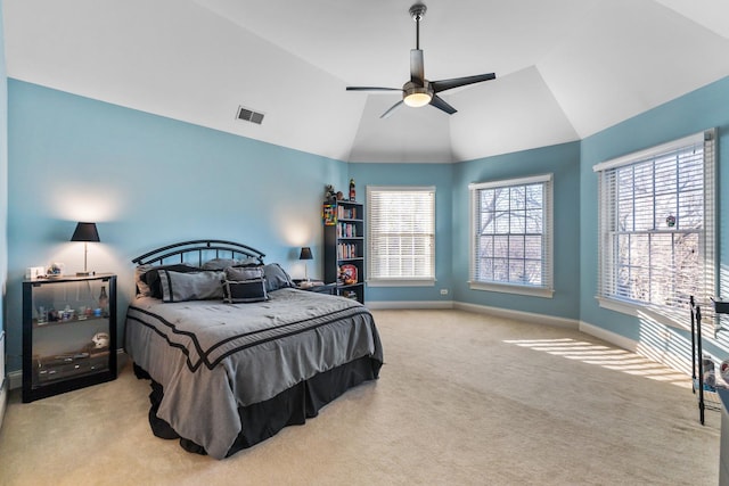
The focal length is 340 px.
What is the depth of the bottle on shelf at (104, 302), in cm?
319.3
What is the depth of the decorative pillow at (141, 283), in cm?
347.9
